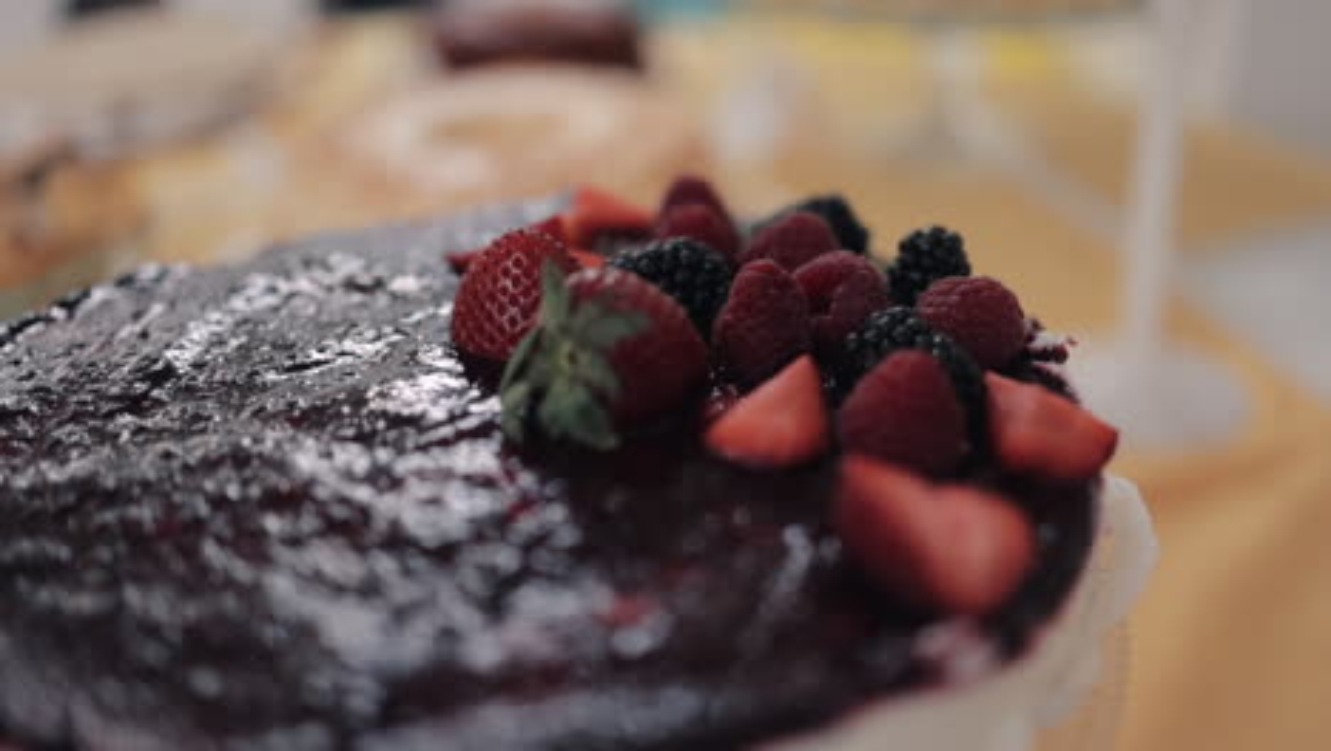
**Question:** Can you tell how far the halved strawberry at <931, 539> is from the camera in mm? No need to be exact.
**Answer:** 324mm

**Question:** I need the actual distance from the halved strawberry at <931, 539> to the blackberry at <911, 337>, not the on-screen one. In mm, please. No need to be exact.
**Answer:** 50mm

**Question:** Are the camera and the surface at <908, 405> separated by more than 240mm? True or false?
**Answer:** True

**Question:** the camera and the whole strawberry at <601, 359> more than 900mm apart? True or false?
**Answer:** False

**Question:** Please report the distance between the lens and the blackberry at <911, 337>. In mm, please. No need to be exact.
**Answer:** 362mm

